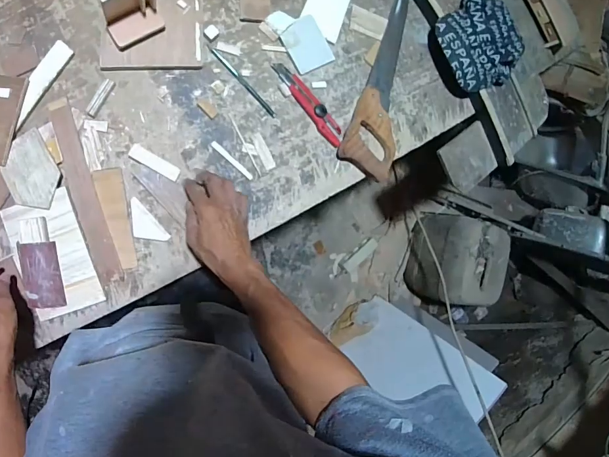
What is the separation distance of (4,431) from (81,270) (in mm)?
274

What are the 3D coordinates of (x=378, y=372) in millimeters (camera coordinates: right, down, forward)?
(277, 492, 1338)

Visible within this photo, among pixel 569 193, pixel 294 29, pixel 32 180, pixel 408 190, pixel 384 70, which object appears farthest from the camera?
pixel 408 190

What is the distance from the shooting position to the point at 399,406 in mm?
396

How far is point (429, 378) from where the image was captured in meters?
1.21

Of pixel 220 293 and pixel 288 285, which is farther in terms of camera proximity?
pixel 288 285

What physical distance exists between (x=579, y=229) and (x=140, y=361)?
4.730 feet

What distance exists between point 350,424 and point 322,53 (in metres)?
0.57

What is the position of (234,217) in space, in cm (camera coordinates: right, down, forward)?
(-9.5, -1.5, 54.3)

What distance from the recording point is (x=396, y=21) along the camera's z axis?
28.55 inches

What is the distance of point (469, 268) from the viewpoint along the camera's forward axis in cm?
131.8

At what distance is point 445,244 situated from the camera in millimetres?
1438

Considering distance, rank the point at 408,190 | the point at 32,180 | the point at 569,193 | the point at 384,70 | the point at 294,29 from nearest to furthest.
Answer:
the point at 32,180 < the point at 294,29 < the point at 384,70 < the point at 569,193 < the point at 408,190

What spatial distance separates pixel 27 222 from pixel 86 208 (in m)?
0.09

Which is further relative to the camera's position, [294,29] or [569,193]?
[569,193]

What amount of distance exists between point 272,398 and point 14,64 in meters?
0.61

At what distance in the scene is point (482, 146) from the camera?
836 millimetres

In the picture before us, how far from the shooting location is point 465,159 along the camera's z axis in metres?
0.82

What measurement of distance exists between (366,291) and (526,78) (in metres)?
1.05

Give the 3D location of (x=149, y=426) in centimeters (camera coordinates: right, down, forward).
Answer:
(-10.7, 14.9, 25.8)

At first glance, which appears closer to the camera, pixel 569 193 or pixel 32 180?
pixel 32 180

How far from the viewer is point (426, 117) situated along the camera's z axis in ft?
2.50

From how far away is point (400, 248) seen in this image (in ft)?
5.38
